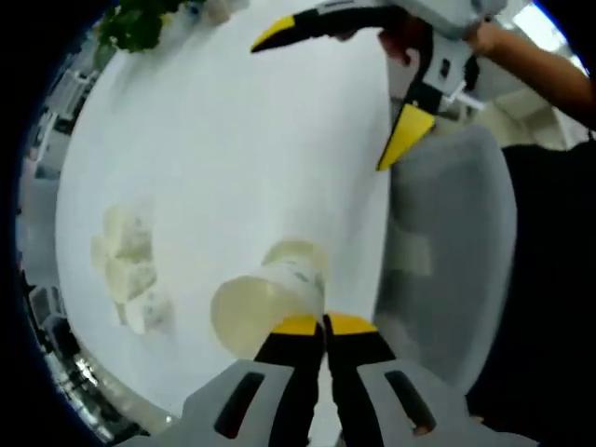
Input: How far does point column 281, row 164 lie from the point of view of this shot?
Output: From the lens, point column 281, row 164 is about 265 mm away.
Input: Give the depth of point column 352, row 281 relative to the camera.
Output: The z-distance from the camera to point column 352, row 281 is 273 mm.
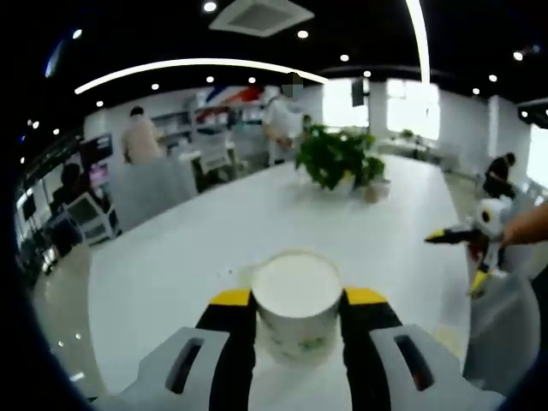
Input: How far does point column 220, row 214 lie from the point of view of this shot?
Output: From the lens, point column 220, row 214 is about 707 mm away.
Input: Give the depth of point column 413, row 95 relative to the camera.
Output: The z-distance from the camera to point column 413, row 95 is 3559 mm.
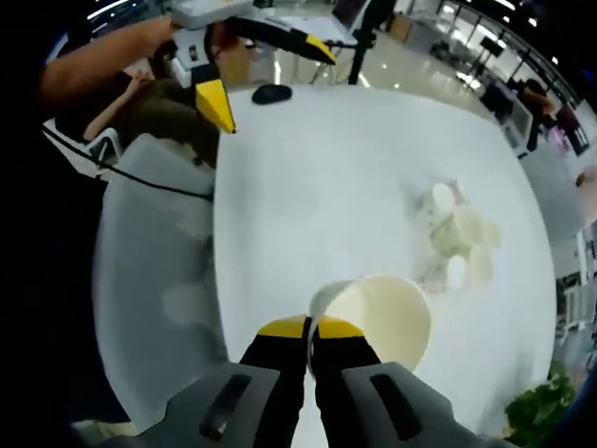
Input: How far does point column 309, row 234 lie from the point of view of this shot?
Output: From the lens, point column 309, row 234 is about 308 mm away.
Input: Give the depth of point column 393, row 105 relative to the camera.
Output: The z-distance from the camera to point column 393, row 105 is 448 mm.
